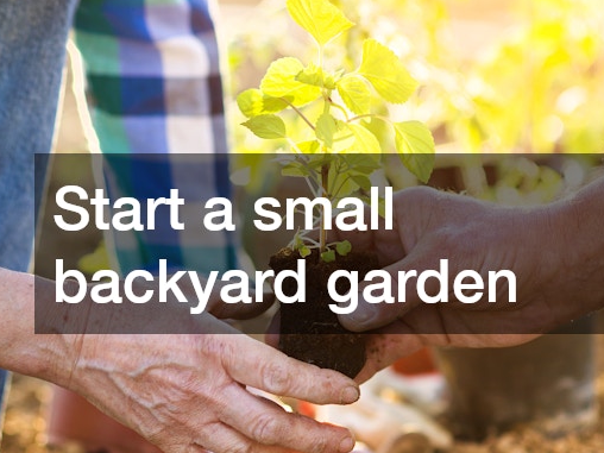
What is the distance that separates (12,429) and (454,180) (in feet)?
4.09

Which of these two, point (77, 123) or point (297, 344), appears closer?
point (297, 344)

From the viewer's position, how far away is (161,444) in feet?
4.21

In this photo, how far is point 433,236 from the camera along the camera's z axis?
134 cm

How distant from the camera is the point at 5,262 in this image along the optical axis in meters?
1.72

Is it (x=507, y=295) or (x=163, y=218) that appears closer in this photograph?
(x=507, y=295)

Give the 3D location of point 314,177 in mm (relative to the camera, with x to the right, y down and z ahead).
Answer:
(18, -69, 1354)

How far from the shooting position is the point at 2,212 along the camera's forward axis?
5.54ft

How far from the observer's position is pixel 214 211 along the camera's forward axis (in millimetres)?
1797

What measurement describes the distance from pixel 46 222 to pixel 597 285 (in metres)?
2.30

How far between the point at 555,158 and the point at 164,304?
1370 mm

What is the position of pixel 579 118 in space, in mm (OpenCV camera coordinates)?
(719, -280, 2449)

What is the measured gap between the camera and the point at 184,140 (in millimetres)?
1777

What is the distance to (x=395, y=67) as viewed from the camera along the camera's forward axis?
1.27m

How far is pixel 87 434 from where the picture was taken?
206 cm

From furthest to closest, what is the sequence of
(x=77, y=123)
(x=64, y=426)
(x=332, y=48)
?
(x=77, y=123) > (x=64, y=426) > (x=332, y=48)

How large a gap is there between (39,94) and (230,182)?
384mm

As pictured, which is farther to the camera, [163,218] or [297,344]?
[163,218]

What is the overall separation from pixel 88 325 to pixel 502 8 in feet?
17.1

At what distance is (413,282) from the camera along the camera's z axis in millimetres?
1303

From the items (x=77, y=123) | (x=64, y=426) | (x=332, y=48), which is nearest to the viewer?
(x=332, y=48)

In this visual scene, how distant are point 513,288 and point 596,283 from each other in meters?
0.12

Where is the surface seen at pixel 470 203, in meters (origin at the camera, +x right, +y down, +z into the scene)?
(0.24, -0.03, 1.37)
